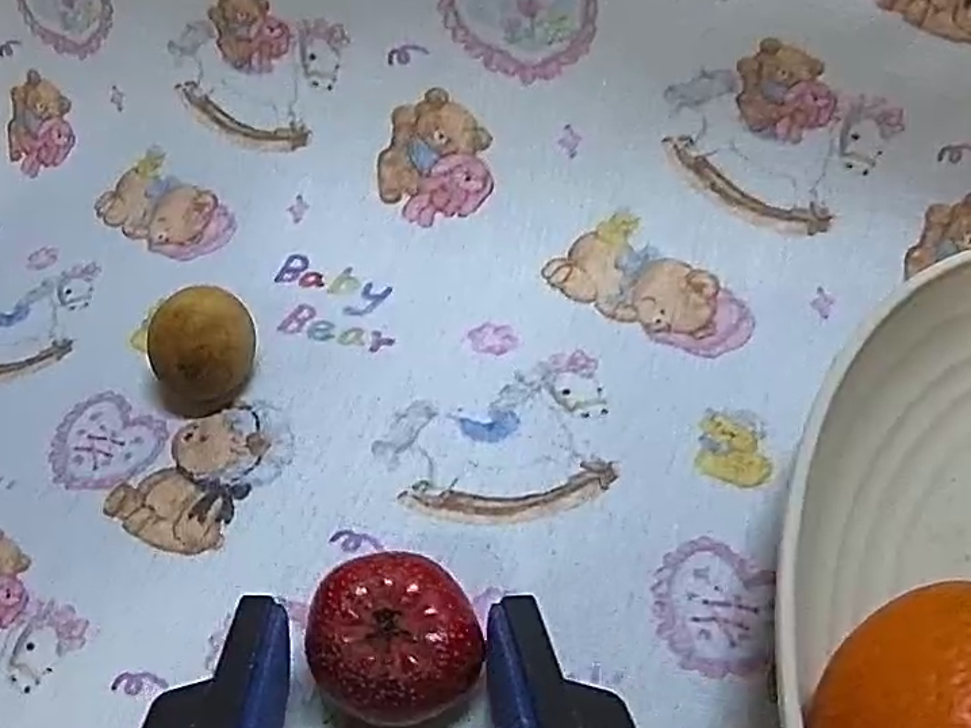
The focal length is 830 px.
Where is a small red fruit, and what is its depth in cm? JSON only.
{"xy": [390, 638], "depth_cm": 11.7}
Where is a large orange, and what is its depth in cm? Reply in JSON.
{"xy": [954, 711], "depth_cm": 7.4}
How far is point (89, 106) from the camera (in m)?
0.227
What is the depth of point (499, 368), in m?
0.173
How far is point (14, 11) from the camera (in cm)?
21.2
